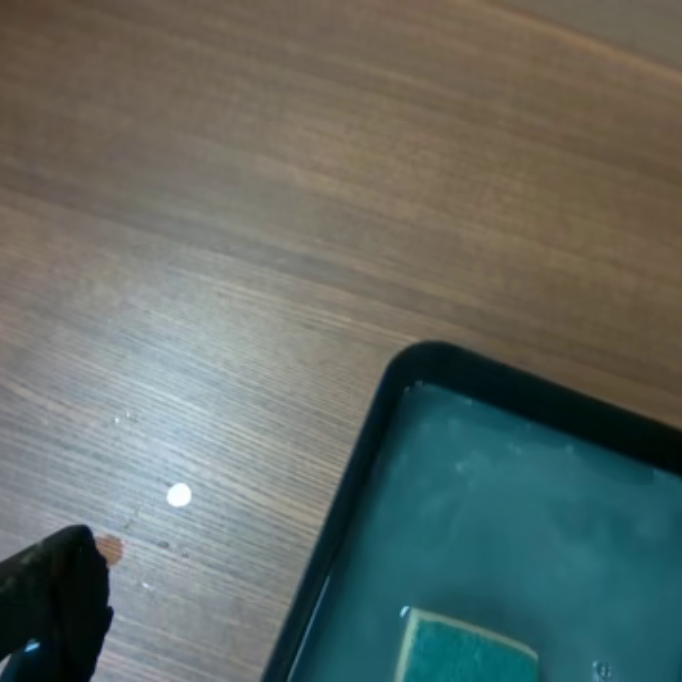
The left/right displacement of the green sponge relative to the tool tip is 2 centimeters right.
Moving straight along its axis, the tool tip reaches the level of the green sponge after 10 centimeters.
